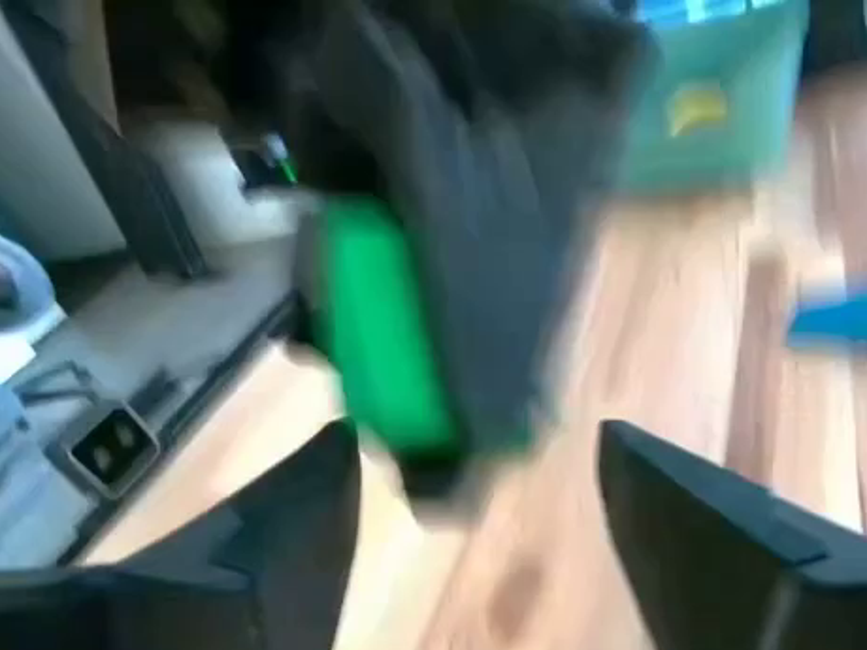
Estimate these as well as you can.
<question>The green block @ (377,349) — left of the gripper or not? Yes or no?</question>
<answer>Yes</answer>
